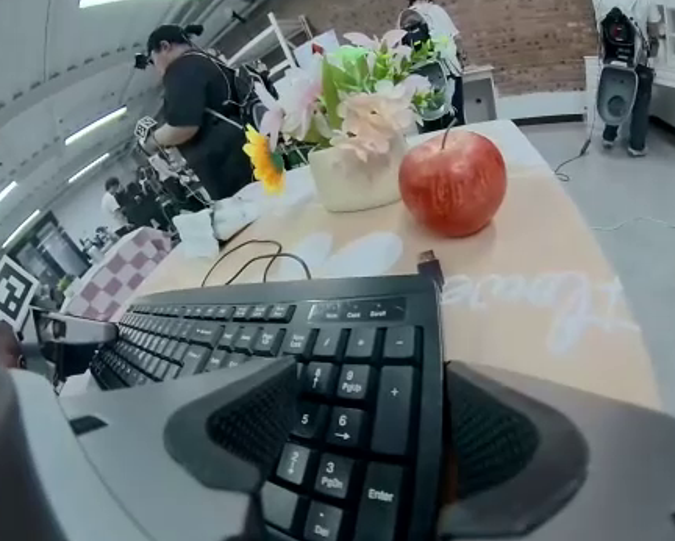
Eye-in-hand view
Prompt: How distant is the spot at (530, 188) from the spot at (453, 261) in cm?
Response: 11.7 cm

Prompt: How distant is the spot at (374, 182) from the spot at (557, 116) in cm?
Response: 325.5 cm

Prompt: How distant is the spot at (305, 254) from the spot at (300, 55) in cm?
Response: 285.1 cm

Prompt: How far does the camera sit from the spot at (305, 254) in cm?
Response: 24.1 cm

Prompt: please estimate depth for the spot at (557, 116)
Answer in cm.
Response: 165.3 cm

Prompt: What depth does the camera see the spot at (374, 182) at in cm?
Response: 22.5 cm

Prompt: In this picture, how far from the camera is the spot at (453, 261) in cm?
Response: 15.0 cm

Prompt: Please tell me the depth of the spot at (507, 107) as seen from the camera. Answer in cm.
Response: 189.4 cm

